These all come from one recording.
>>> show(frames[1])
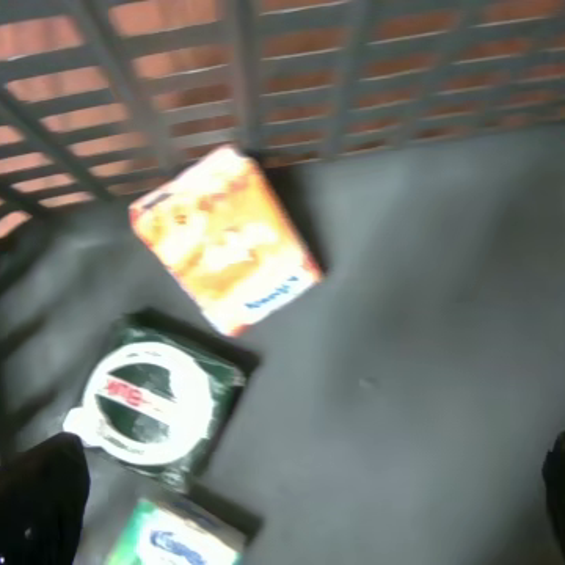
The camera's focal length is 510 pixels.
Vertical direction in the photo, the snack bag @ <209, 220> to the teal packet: down.
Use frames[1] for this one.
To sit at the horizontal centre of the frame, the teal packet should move right.
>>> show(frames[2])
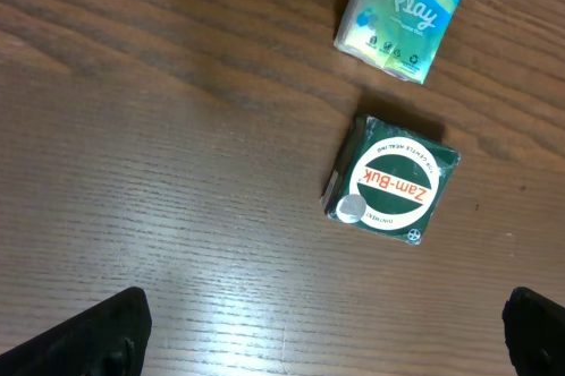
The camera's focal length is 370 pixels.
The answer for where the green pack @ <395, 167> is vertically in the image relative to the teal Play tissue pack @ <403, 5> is down.
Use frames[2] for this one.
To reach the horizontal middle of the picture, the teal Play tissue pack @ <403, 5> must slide left.
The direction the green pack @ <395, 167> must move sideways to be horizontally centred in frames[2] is left.
